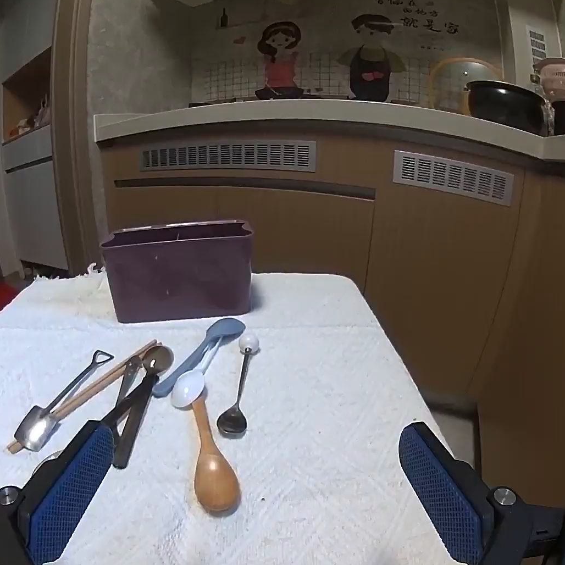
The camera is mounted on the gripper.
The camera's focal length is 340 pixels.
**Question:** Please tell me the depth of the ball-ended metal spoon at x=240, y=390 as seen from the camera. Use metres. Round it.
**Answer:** It's roughly 0.31 metres from the lens.

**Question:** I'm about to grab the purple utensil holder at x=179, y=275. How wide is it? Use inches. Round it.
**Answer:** Just about 7 inches.

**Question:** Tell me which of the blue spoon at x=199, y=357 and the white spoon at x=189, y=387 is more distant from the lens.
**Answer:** My answer is the blue spoon.

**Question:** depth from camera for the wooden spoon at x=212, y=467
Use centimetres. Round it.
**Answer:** The wooden spoon at x=212, y=467 sits about 22 centimetres away.

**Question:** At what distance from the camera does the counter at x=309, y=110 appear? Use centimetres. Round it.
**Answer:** I'd estimate 68 centimetres.

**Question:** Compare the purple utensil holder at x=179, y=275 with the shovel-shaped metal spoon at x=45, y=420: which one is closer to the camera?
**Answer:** I'd say the shovel-shaped metal spoon.

